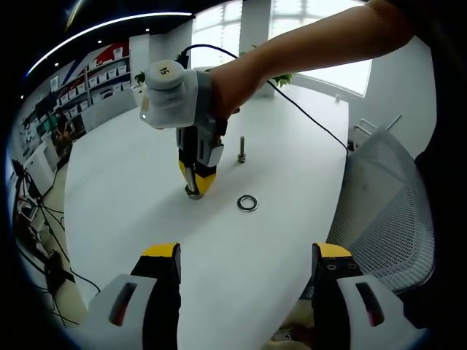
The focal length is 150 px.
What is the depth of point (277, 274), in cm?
17.3
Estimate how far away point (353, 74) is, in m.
1.574
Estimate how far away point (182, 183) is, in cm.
29.2
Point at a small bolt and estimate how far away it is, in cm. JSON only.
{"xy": [242, 157], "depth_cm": 34.6}
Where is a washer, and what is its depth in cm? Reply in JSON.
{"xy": [244, 197], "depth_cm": 27.2}
